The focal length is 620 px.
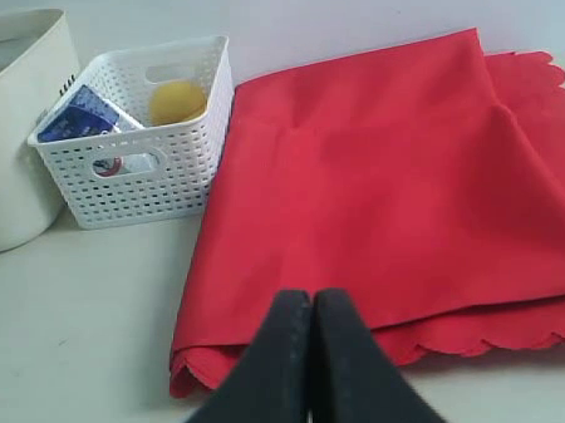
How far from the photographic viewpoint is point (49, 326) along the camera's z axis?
450mm

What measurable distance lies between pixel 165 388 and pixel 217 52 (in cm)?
38.8

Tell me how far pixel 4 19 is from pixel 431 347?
55.7 centimetres

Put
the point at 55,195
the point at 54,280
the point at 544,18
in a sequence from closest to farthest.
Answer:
the point at 54,280 < the point at 55,195 < the point at 544,18

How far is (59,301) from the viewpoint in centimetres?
47.1

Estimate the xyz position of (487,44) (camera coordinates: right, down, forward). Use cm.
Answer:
(22.3, -18.1, 65.3)

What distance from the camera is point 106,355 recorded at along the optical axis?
416 millimetres

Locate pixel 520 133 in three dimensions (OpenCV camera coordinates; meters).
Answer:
(0.191, -0.062, 0.488)

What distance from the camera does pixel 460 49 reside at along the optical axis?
616 millimetres

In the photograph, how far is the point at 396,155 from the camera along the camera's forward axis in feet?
1.742

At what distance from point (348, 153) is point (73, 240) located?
0.813 ft

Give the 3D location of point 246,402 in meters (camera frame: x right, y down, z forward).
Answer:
(-0.004, 0.024, 0.080)

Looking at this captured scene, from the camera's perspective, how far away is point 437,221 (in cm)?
44.3

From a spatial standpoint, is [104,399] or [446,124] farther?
[446,124]

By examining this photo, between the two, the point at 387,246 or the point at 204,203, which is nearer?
the point at 387,246

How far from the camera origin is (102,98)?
1.730 feet

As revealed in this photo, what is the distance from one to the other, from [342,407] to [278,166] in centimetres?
45.9

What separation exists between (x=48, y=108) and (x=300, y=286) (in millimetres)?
297

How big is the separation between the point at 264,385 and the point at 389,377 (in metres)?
0.017

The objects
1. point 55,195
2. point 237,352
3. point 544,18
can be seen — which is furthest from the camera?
point 544,18

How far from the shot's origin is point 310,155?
0.557m

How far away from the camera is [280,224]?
47.1 cm

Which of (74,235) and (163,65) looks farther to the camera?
(163,65)
